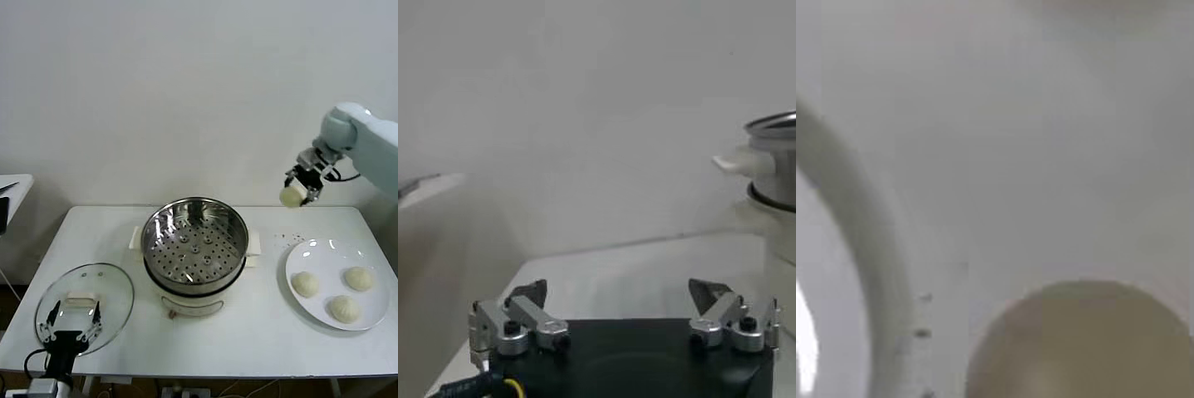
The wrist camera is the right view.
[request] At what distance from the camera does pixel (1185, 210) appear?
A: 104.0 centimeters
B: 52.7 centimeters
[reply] B
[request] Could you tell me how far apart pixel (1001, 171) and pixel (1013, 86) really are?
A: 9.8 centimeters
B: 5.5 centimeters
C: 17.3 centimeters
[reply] B
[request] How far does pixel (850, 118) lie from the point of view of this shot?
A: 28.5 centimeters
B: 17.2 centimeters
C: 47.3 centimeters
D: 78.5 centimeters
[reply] C
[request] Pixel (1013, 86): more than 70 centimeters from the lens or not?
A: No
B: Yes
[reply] A
